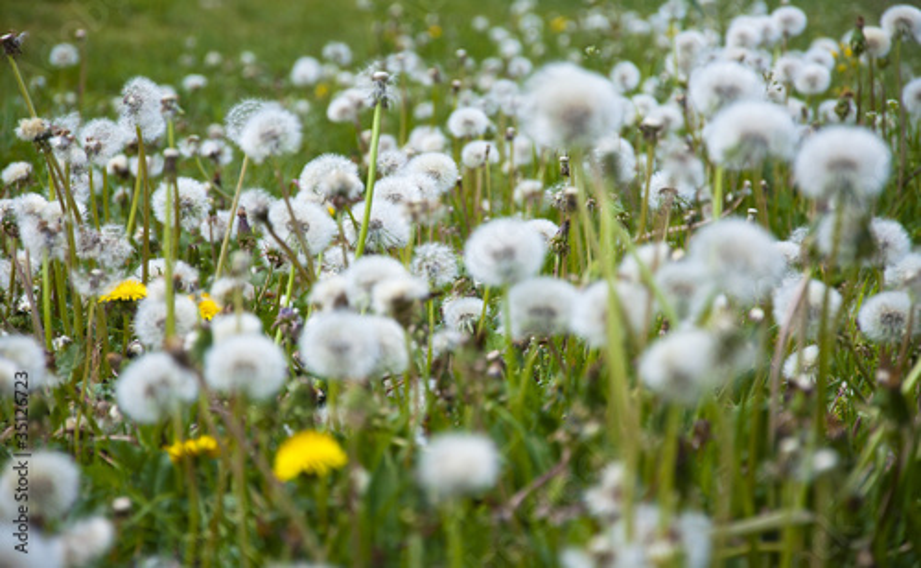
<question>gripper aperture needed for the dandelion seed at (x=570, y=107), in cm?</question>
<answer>4.6cm.</answer>
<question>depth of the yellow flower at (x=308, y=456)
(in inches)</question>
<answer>25.8in.</answer>
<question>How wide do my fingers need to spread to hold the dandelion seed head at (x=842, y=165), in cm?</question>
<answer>4.5cm.</answer>
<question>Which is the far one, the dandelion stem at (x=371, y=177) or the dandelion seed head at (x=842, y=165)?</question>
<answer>The dandelion stem.</answer>
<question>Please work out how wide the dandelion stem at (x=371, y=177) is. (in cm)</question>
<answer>0.4cm.</answer>
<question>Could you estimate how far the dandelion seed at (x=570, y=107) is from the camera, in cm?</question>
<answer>59.1cm.</answer>
